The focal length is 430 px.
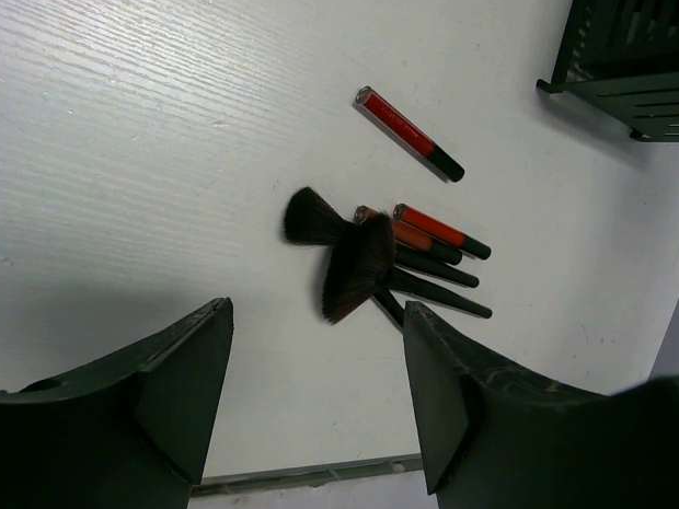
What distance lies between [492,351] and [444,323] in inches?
0.89

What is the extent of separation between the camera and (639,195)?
1.606 feet

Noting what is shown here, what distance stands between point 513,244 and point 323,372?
0.688 ft

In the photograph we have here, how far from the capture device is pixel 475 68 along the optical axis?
32.2 cm

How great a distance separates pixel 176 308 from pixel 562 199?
0.36 metres

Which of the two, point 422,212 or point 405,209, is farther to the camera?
point 422,212

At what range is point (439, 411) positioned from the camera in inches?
3.81

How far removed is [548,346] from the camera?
46.6cm

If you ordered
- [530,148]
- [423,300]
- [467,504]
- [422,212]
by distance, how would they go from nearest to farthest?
1. [467,504]
2. [422,212]
3. [423,300]
4. [530,148]

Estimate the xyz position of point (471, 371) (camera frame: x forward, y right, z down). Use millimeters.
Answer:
(84, 26, 23)

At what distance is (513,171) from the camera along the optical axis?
37.1 centimetres

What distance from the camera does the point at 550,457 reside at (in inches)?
2.08

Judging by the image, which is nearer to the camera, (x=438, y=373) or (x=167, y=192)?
(x=438, y=373)

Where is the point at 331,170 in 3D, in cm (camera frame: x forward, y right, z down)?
(28.0, -0.5, -5.5)

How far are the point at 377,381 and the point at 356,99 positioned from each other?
0.703ft

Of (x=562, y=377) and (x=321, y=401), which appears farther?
(x=562, y=377)

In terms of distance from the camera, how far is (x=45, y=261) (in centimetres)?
20.9

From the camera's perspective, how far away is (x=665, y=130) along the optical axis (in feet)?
1.31

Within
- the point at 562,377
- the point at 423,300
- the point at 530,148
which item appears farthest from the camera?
the point at 562,377

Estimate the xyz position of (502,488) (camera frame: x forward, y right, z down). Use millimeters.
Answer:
(66, 25, 37)

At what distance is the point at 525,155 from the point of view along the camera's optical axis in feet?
1.23

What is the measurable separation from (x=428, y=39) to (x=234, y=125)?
150 mm

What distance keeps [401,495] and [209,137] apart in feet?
1.15
